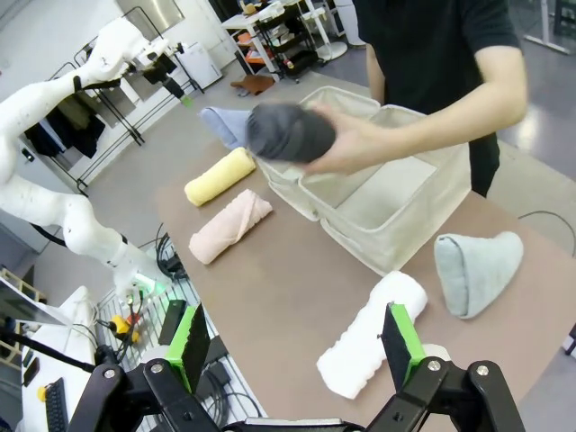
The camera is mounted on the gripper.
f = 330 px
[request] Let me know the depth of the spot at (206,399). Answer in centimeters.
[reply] 73.2 centimeters.
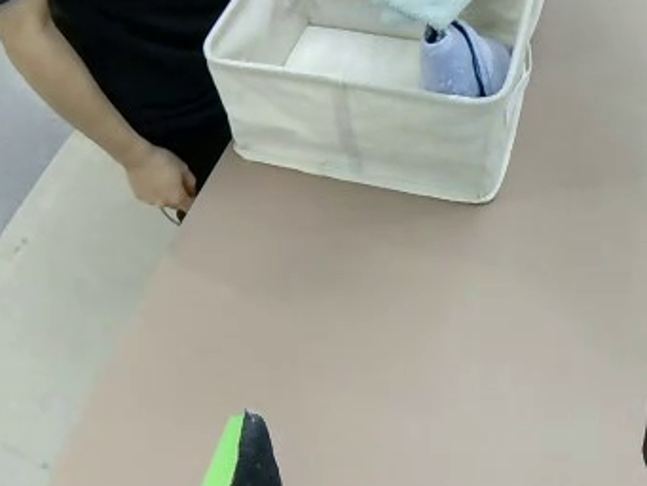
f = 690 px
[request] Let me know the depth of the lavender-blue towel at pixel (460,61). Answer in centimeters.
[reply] 53.6 centimeters.
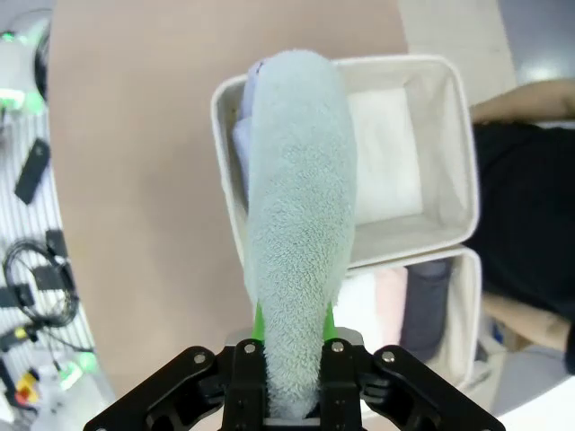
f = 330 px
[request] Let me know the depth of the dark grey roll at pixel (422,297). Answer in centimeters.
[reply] 42.4 centimeters.
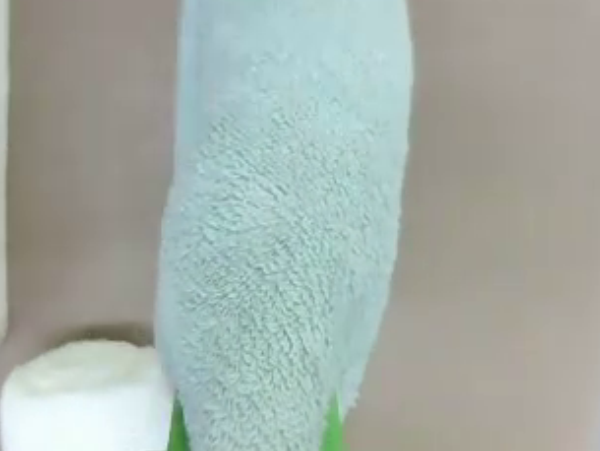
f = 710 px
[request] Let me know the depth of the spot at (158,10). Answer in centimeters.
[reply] 33.0 centimeters.
